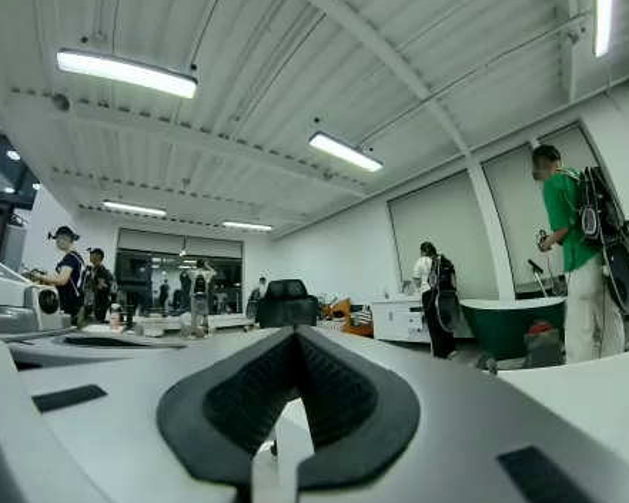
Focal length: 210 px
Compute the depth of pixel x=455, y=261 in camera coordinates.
3.12 m
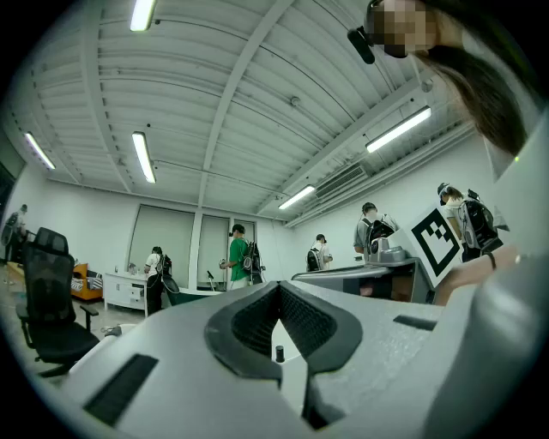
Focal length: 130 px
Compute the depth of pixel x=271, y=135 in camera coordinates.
1.82 m
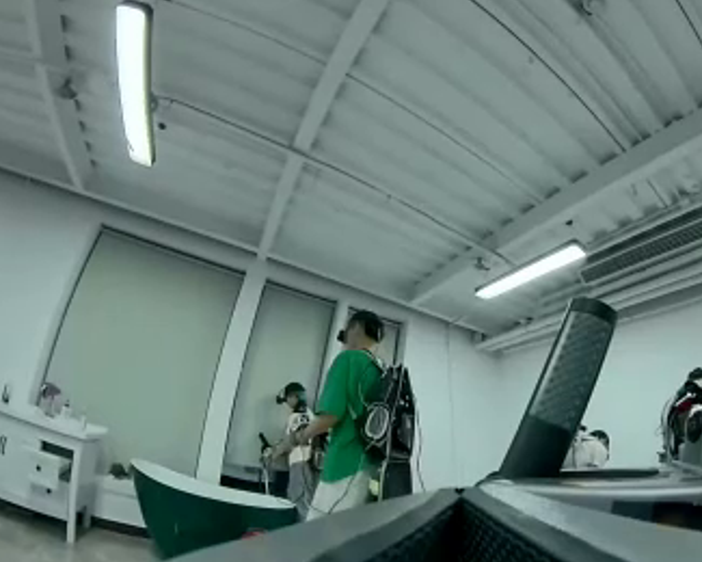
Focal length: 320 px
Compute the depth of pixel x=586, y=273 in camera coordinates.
2.50 m
